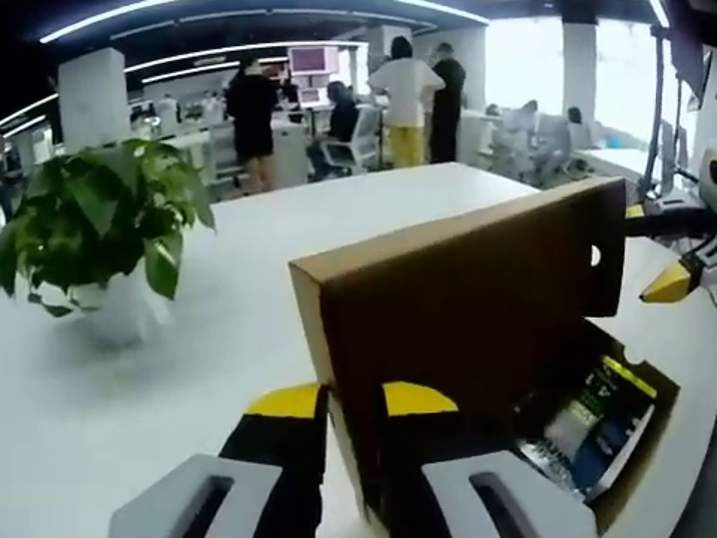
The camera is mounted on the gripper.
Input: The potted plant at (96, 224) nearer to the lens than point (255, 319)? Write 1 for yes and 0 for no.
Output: 1
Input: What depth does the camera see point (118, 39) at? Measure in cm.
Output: It's about 277.0 cm away.
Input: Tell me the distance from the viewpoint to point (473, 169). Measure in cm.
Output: The depth is 116.7 cm.
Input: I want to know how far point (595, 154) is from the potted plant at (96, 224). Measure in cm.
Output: approx 276.2 cm
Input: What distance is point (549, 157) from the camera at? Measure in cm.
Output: Depth: 323.6 cm.
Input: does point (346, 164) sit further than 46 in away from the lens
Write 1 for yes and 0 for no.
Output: 1
